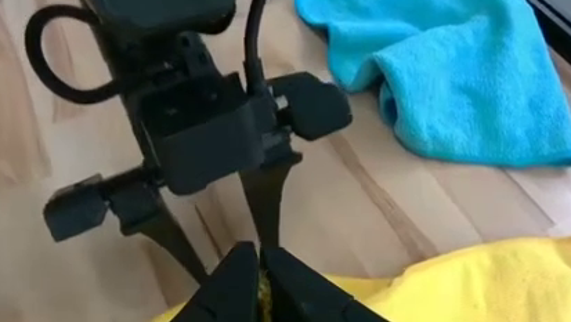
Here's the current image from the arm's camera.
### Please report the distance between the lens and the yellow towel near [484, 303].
approx. 29.5 cm

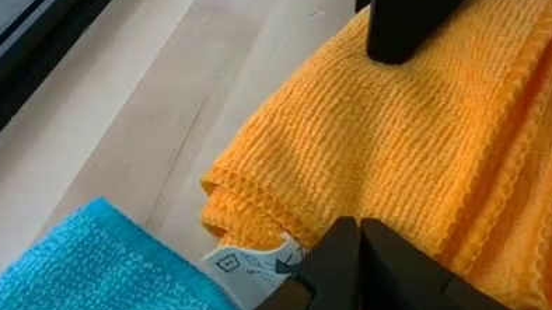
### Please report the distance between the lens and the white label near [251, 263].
approx. 10.4 cm

